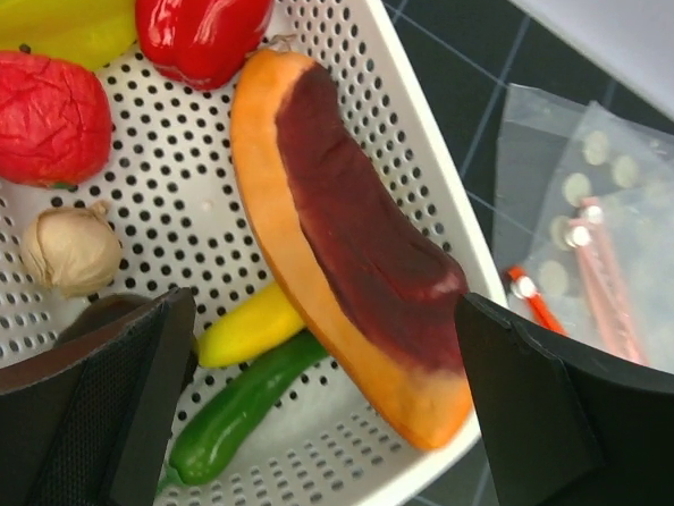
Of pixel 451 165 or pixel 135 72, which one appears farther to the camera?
pixel 135 72

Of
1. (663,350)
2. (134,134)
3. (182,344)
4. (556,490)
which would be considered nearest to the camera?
(556,490)

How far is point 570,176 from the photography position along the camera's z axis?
0.371 meters

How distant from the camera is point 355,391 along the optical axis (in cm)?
28.3

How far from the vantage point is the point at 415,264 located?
0.229 metres

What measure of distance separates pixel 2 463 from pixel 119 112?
0.255m

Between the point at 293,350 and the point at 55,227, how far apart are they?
0.456 feet

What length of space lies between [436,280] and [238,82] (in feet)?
0.557

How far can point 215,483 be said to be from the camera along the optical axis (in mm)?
236

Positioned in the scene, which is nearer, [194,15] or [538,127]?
[194,15]

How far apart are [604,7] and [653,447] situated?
0.452 metres

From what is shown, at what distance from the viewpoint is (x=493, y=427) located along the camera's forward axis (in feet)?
0.388

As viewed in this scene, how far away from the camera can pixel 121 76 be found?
0.904ft

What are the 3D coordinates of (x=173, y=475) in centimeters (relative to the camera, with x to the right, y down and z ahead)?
(-8.4, 11.4, 22.6)

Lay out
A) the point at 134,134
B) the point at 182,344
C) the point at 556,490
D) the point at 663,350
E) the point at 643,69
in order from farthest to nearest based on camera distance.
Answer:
the point at 643,69 > the point at 663,350 > the point at 134,134 > the point at 182,344 > the point at 556,490

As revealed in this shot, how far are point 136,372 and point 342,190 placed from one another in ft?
0.542

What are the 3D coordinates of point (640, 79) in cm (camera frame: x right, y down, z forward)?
(29.2, -16.6, 42.3)

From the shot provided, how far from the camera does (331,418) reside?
0.275 metres

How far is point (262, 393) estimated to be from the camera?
244mm

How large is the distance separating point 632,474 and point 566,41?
44.3cm

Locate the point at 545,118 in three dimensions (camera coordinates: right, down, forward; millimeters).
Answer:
(175, -113, 373)

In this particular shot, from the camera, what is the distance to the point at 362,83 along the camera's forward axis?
0.264 metres

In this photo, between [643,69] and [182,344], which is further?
[643,69]
